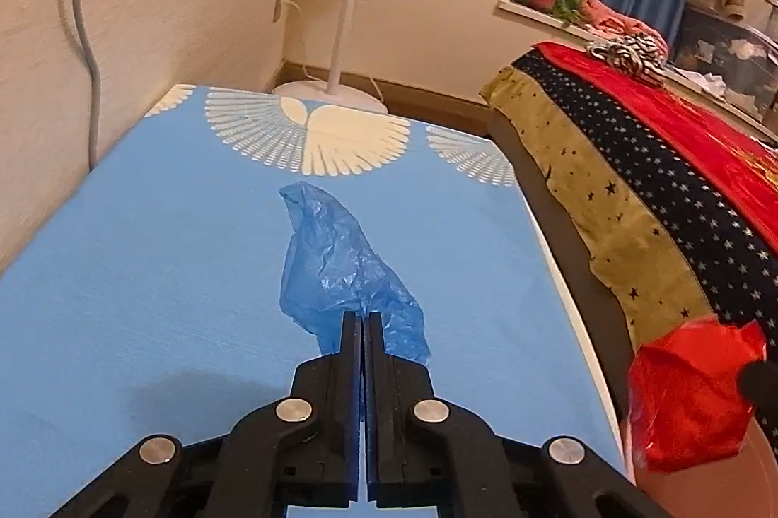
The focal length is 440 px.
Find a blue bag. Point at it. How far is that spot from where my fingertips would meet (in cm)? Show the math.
Where the fingertips would meet: at (363, 330), depth ≈ 13.1 cm
Blue bag: at (342, 271), depth ≈ 14.1 cm
Forward = object depth - fingertip depth = 14.1 - 13.1 = 1.0 cm
Right of the fingertips ≈ -0.7 cm
Down from the fingertips ≈ -1.7 cm
Total distance = √(forward² + right² + down²) = √(1.0² + (-0.7)² + (-1.7)²) = 2.1 cm
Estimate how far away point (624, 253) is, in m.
0.575
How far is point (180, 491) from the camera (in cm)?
6.1
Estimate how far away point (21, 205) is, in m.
0.273
